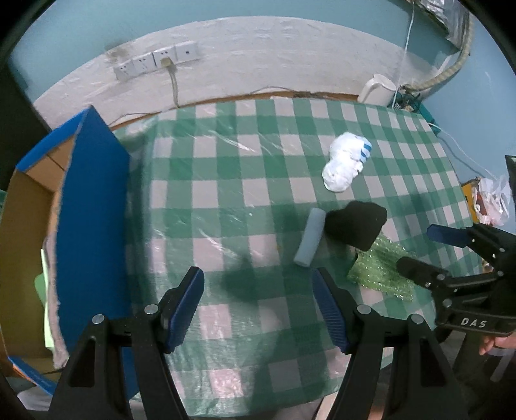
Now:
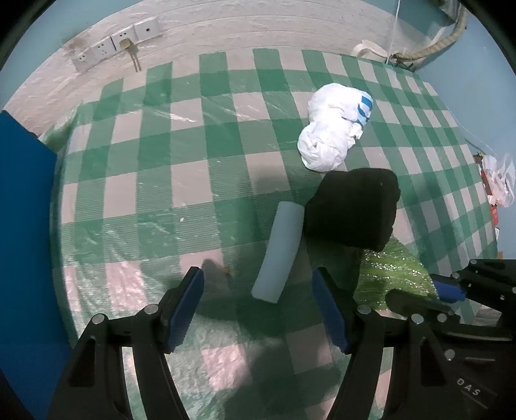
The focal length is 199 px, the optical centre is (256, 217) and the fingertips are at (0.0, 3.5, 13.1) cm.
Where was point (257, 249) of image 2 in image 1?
[297, 235]
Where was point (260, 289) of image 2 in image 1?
[299, 258]
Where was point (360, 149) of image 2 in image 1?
[362, 177]
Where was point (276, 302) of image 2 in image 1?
[309, 266]
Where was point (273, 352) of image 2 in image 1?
[304, 303]
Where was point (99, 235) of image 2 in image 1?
[188, 219]
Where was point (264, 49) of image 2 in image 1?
[300, 97]
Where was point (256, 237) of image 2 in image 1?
[296, 228]
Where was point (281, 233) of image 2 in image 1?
[312, 227]
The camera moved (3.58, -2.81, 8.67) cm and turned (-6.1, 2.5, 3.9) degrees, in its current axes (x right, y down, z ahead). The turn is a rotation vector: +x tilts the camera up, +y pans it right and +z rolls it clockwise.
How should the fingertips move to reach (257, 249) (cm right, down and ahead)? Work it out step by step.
Same point in image 1: (297, 235)
Lens distortion: small
Corrected for the turn = (297, 235) rotated by (6.1, -2.5, -3.9) degrees = (288, 211)
Disparity in y = 211 − 249 = -38 px
Pixels from centre = 211 − 217 = -6 px
Depth = (focal length × move down − pixels from centre × move ahead) ÷ disparity = (199 × (-2.81) − (-6) × 8.67) ÷ (-38) = (-559.19 − (-52.02)) ÷ (-38) = -507.17 ÷ (-38) = 13.3 cm
Right of the camera = (x − centre x) × depth ÷ focal length = (257 − 256) × 13.3 ÷ 199 = 0.1 cm
Down from the camera = (y − centre y) × depth ÷ focal length = (249 − 217) × 13.3 ÷ 199 = 2.1 cm
Offset = (right, down, depth) − fingertips = (0.1, 2.1, 13.3) − (0.0, 3.5, 13.1) = (0.1, -1.4, 0.2) cm
If I closed now, would that point be between the fingertips? maybe
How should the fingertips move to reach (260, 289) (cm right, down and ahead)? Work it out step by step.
Same point in image 1: (299, 258)
Lens distortion: small
Corrected for the turn = (299, 258) rotated by (6.1, -2.5, -3.9) degrees = (291, 233)
Disparity in y = 233 − 289 = -56 px
Pixels from centre = 233 − 217 = 16 px
Depth = (focal length × move down − pixels from centre × move ahead) ÷ disparity = (199 × (-2.81) − 16 × 8.67) ÷ (-56) = (-559.19 − 138.72) ÷ (-56) = -697.91 ÷ (-56) = 12.5 cm
Right of the camera ≈ 0.2 cm
Down from the camera ≈ 4.8 cm
Offset = (right, down, depth) − fingertips = (0.2, 4.8, 12.5) − (0.0, 3.5, 13.1) = (0.2, 1.3, -0.6) cm
If I closed now, would that point be between the fingertips? maybe
